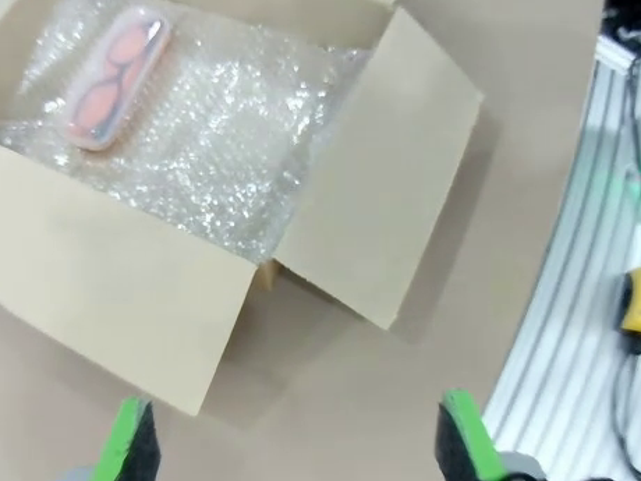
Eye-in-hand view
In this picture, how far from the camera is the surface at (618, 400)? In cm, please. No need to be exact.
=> 56
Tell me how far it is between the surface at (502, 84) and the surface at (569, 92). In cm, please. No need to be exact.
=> 9
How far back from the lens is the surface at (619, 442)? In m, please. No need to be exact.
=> 0.55
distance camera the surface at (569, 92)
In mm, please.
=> 511
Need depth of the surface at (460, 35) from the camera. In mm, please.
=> 519
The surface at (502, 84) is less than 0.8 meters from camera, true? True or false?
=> true
